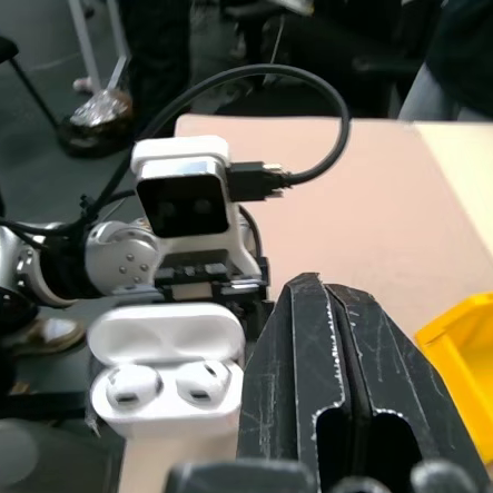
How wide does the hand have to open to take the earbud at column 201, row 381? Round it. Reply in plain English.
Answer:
Measured across, the earbud at column 201, row 381 comes to 0.02 metres.
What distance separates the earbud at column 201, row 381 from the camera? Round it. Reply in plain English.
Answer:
The depth at the earbud at column 201, row 381 is 0.15 metres.
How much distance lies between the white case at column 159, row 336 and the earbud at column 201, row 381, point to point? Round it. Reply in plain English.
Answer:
The white case at column 159, row 336 and the earbud at column 201, row 381 are 0.03 metres apart.
